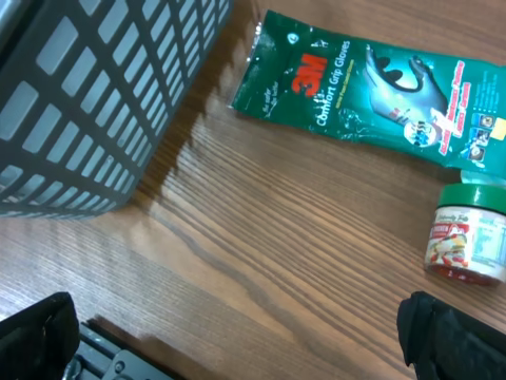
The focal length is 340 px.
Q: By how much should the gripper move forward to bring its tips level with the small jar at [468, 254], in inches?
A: Moving straight along its axis, the tool tip reaches the level of the small jar at [468, 254] after 7.0 in.
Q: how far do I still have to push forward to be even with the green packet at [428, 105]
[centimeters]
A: The along-axis distance from the fingertips to the green packet at [428, 105] works out to 29.9 cm.
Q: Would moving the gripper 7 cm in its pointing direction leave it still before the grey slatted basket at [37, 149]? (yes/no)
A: Yes
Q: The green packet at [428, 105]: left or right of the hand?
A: From the hand's current position, the green packet at [428, 105] is to the right.
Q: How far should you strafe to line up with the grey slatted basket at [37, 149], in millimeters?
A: The lateral offset of the grey slatted basket at [37, 149] from the gripper fingertips is 109 mm to the left.
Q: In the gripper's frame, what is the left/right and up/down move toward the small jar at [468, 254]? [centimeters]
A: To line the gripper up with the small jar at [468, 254] in its own frame, it should move 20.3 cm to the right and 11.3 cm down.
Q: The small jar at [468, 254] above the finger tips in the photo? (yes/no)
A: Yes.
